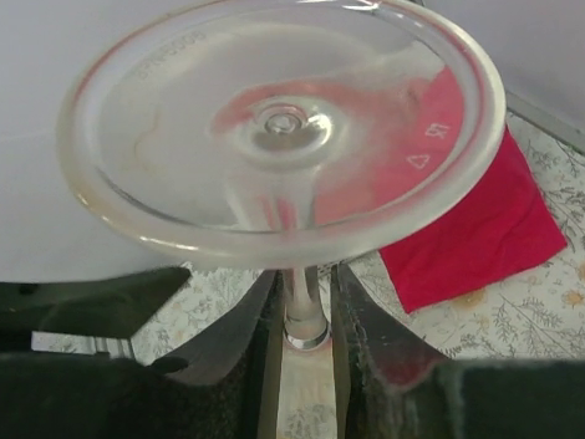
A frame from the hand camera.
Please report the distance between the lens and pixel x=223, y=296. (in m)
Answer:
Close to 0.790 m.
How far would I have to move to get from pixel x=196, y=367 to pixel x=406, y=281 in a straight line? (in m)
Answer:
Looks like 0.570 m.
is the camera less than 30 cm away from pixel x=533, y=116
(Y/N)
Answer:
N
